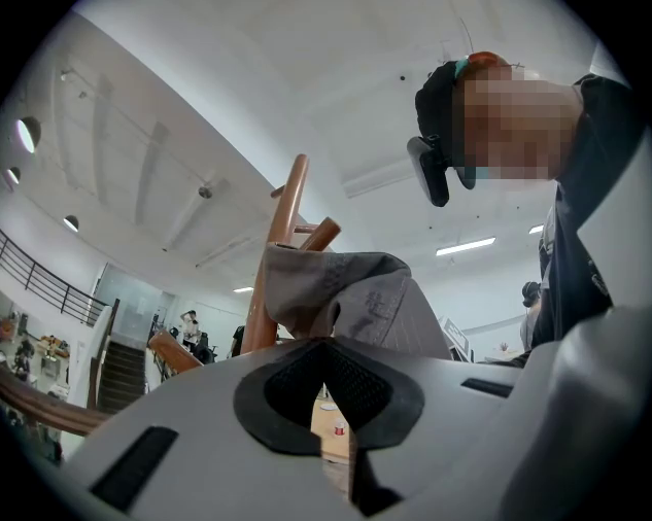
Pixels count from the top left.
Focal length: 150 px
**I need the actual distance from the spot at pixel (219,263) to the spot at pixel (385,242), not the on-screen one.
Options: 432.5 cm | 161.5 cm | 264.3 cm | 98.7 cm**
432.5 cm

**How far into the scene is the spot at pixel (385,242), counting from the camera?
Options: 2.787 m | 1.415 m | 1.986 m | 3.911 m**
2.787 m

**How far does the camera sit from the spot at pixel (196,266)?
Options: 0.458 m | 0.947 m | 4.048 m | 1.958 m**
4.048 m

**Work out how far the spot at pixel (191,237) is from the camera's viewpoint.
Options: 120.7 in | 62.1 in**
120.7 in

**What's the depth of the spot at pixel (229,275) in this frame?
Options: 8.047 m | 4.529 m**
4.529 m

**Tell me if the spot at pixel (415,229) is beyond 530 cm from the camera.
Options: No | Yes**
No

